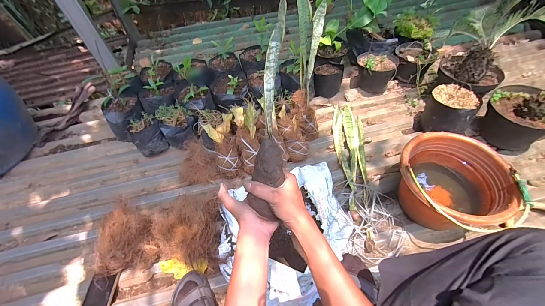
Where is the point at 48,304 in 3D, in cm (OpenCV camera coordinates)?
(-63.2, 42.7, 69.7)

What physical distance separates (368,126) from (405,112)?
7.73 inches

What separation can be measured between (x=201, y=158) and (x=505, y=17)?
1.15 metres

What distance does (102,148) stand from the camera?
1033mm

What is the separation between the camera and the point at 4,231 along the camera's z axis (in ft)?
2.76

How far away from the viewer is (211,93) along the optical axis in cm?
100.4

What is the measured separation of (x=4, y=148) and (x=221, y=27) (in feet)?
4.09

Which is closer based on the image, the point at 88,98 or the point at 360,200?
the point at 360,200

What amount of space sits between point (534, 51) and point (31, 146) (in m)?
2.45

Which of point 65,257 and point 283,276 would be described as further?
point 65,257

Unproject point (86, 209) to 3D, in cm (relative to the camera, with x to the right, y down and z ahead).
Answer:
(-65.0, 19.9, 86.7)

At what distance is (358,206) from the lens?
2.544ft

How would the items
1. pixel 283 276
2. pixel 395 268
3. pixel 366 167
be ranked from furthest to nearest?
1. pixel 366 167
2. pixel 283 276
3. pixel 395 268

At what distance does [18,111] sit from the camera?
98.2 centimetres

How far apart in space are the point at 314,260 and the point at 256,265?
0.09 metres

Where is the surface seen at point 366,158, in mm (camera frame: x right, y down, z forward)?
(348, 20, 918)

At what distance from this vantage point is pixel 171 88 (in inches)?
41.39

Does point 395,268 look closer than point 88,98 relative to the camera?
Yes

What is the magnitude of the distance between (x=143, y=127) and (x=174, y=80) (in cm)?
26.7

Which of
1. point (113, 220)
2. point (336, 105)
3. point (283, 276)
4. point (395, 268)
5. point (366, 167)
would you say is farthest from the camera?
point (336, 105)

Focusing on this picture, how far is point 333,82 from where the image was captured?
43.71 inches

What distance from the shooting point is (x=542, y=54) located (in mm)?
1292

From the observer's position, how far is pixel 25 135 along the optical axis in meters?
0.99
